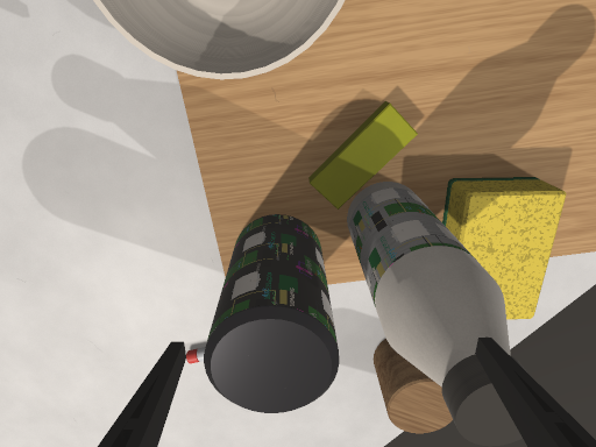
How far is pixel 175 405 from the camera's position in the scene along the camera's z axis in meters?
0.361

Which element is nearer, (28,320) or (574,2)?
(574,2)

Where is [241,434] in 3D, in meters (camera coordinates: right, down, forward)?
(-0.054, 0.203, 0.377)

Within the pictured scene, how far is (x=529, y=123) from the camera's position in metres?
0.266

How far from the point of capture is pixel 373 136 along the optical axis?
0.828 feet

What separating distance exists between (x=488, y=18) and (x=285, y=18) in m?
0.125

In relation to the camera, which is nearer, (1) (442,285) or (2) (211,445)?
(1) (442,285)

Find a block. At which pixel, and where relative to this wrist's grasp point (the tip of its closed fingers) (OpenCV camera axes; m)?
(362, 155), offset (0.033, -0.080, 0.145)

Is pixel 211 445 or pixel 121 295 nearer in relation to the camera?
pixel 121 295

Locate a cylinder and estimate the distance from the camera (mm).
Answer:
(409, 394), 286 mm

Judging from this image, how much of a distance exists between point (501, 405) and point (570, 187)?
0.221 m

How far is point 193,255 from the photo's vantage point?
0.988 feet

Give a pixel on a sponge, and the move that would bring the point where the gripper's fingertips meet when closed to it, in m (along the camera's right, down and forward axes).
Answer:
(506, 232), offset (0.128, -0.030, 0.147)

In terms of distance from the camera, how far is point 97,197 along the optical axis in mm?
281

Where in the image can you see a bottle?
(433, 304)

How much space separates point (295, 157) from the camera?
272mm

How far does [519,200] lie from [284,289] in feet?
0.544

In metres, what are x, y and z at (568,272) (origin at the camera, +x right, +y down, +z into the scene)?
(0.216, 0.040, 0.314)

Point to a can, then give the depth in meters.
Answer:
(274, 320), 0.177 meters

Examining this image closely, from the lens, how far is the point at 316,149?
10.63 inches

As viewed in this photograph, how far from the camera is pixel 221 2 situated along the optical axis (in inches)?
9.09

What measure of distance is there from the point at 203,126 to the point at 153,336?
0.184 m
